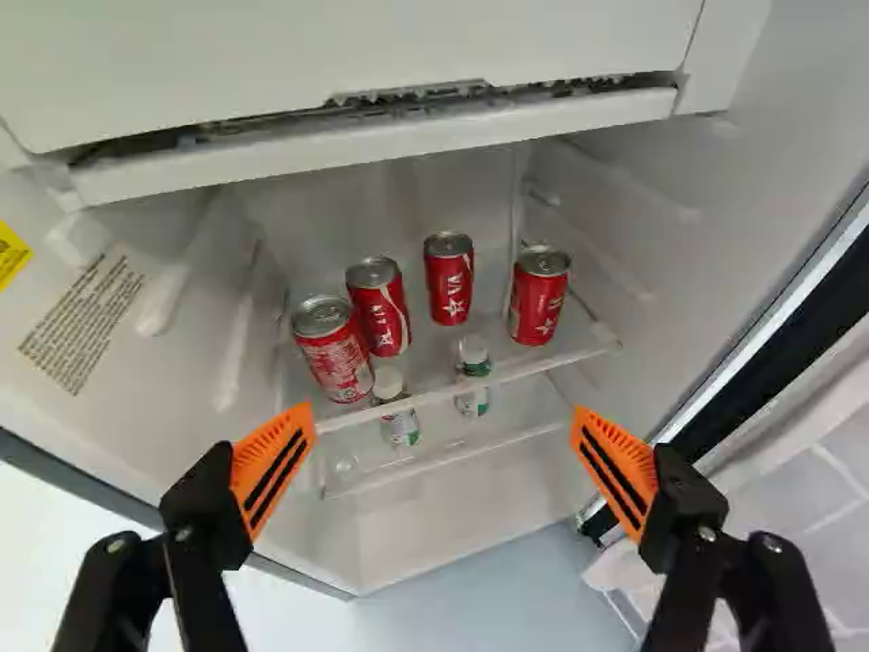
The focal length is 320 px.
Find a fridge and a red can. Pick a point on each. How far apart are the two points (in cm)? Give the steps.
Fridge: at (204, 159), depth ≈ 15.1 cm
Red can: at (448, 250), depth ≈ 35.2 cm
Gap across the image ≈ 11.7 cm
Depth gap = 35.2 - 15.1 = 20.1 cm
Total distance = √(gap across the image² + depth gap²) = √(11.7² + 20.1²) = 23.3 cm
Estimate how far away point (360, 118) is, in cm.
16.6
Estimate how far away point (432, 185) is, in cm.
47.7
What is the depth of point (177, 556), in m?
0.094
